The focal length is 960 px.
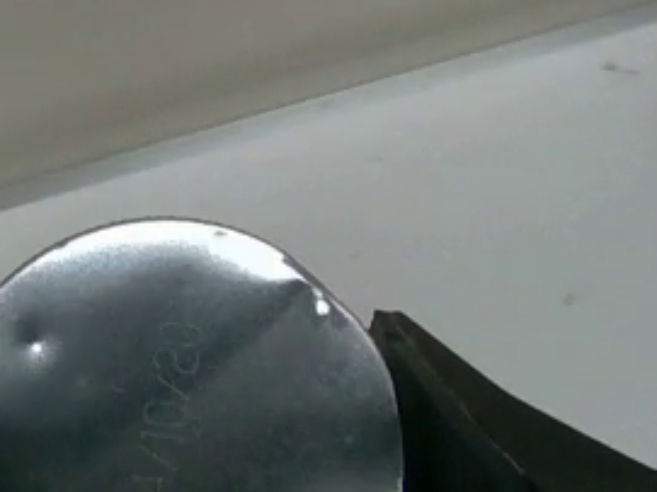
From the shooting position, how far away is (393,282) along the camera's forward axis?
44.7 centimetres

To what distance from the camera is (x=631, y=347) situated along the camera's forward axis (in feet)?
1.380

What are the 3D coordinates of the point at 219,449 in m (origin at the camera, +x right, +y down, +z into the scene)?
(-0.012, 0.023, 0.106)

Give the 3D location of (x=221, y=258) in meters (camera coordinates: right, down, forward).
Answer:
(-0.013, 0.001, 0.114)

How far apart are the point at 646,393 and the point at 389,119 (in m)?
0.185

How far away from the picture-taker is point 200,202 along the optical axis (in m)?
0.482

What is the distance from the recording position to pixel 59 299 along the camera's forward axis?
0.110m

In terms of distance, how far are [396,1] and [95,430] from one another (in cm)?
42.2

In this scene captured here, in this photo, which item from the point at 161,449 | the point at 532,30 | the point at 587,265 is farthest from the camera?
the point at 532,30

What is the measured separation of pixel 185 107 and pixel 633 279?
0.243 meters

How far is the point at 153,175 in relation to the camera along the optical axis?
495mm

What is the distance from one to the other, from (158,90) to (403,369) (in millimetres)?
400

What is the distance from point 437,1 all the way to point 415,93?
0.049 meters

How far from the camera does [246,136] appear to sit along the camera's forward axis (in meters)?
0.505

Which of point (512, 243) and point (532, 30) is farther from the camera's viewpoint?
point (532, 30)

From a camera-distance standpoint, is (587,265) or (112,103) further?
(112,103)

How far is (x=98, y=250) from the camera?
0.113m

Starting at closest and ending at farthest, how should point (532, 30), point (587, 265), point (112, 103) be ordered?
1. point (587, 265)
2. point (112, 103)
3. point (532, 30)

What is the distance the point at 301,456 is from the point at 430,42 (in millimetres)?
445

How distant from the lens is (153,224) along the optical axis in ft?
0.378

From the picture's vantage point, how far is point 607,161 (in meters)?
0.475

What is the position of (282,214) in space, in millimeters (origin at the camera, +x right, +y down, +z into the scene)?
(-24, -16, 473)

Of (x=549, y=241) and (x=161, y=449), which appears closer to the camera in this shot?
(x=161, y=449)
